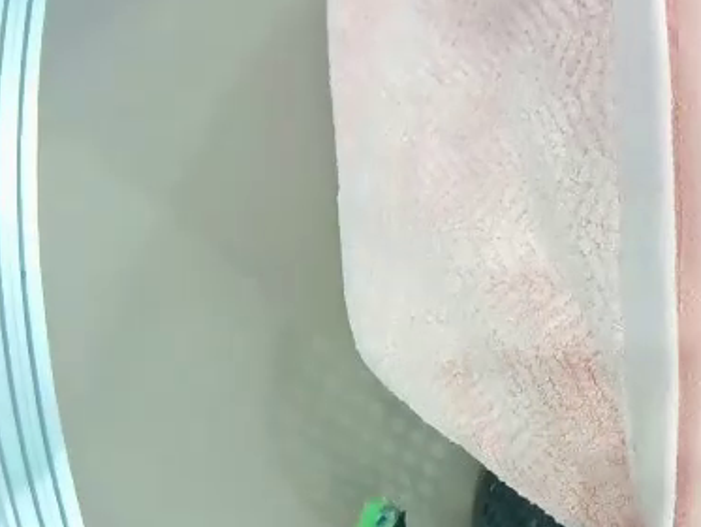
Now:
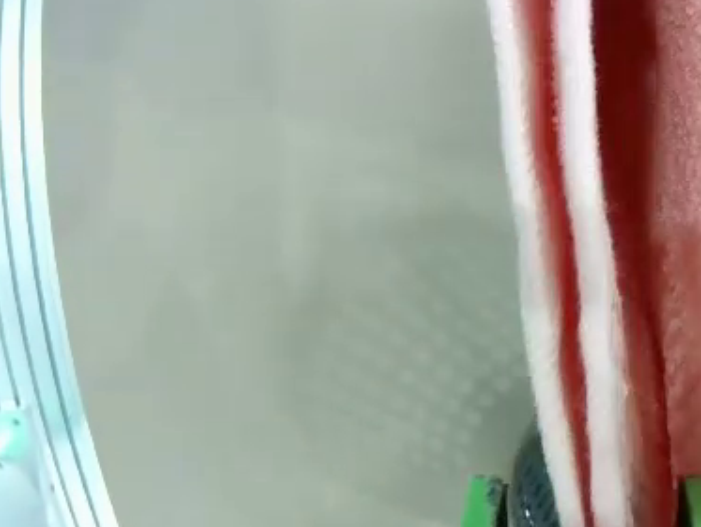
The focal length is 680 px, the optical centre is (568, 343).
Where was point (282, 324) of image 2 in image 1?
[264, 360]
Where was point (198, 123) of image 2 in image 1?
[190, 169]
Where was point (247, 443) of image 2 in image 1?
[227, 476]
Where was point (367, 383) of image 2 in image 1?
[341, 415]
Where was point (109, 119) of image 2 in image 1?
[105, 161]
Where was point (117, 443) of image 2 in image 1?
[99, 479]
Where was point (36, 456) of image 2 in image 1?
out of view
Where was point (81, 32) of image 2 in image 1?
[80, 77]
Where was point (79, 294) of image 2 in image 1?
[67, 330]
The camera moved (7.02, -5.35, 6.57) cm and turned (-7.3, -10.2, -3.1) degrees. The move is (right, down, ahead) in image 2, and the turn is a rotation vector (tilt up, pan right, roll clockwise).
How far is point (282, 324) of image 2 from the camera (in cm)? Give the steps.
In image 1: (264, 360)
Lens distortion: too large to triangulate
Estimated depth: about 51.5 cm
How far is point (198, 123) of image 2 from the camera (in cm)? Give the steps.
In image 1: (190, 169)
Lens distortion: too large to triangulate
Estimated depth: about 44.9 cm
